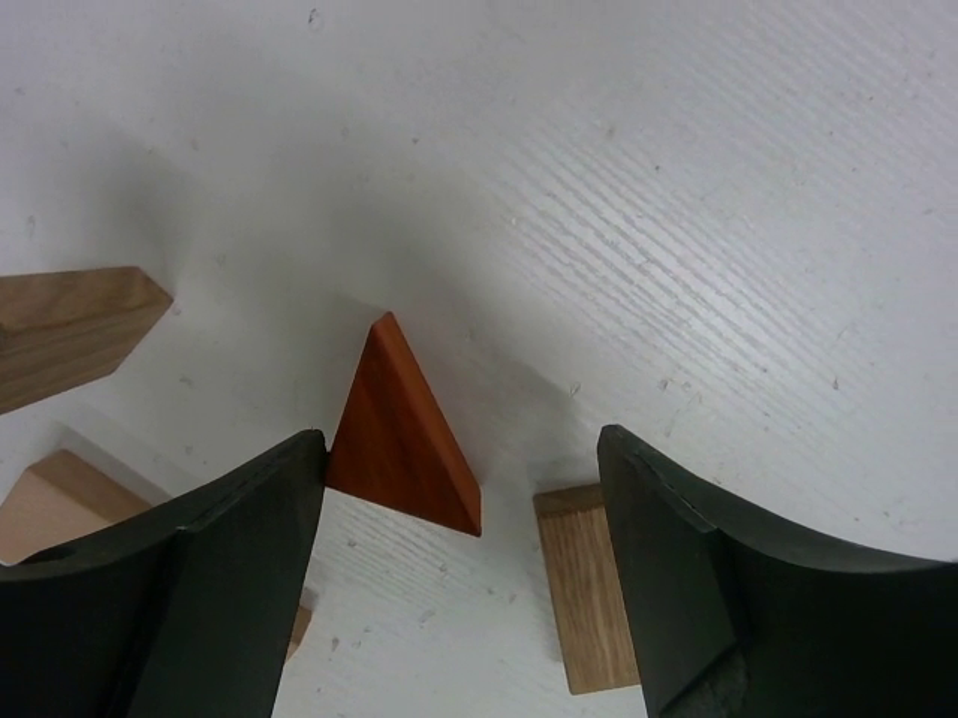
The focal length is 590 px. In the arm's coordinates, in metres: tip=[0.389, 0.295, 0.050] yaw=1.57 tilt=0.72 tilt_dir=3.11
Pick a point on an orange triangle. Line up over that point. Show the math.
Orange triangle: pixel (397, 459)
Spot straight below the gripper: (462, 420)
Offset right in the image ≈ -0.016 m
Offset up in the image ≈ -0.005 m
Image right, in the arm's axes = (cos(yaw), sin(yaw)) = (cos(1.57), sin(1.57)) = (0.001, 1.000)
Image up, in the arm's axes = (-sin(yaw), cos(yaw)) = (-1.000, 0.001)
Move = offset right * image right + offset up * image up = -0.016 * (0.001, 1.000) + (-0.005) * (-1.000, 0.001) = (0.005, -0.016) m
New position = tip + move = (0.389, 0.295) + (0.005, -0.016) = (0.394, 0.279) m
Distance to move = sqrt(0.005^2 + (-0.016)^2) = 0.017 m
Lined up already (within 0.02 m)? 0.017 < 0.02, so yes
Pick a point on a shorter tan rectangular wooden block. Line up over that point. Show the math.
Shorter tan rectangular wooden block: pixel (574, 527)
Spot straight below the gripper: (462, 420)
Offset right in the image ≈ 0.030 m
Offset up in the image ≈ -0.027 m
Image right, in the arm's axes = (cos(yaw), sin(yaw)) = (cos(1.57), sin(1.57)) = (0.001, 1.000)
Image up, in the arm's axes = (-sin(yaw), cos(yaw)) = (-1.000, 0.001)
Move = offset right * image right + offset up * image up = 0.030 * (0.001, 1.000) + (-0.027) * (-1.000, 0.001) = (0.027, 0.030) m
New position = tip + move = (0.389, 0.295) + (0.027, 0.030) = (0.416, 0.325) m
Distance to move = sqrt(0.027^2 + 0.030^2) = 0.040 m
Lined up already (within 0.02 m)? 0.040 >= 0.02, so no
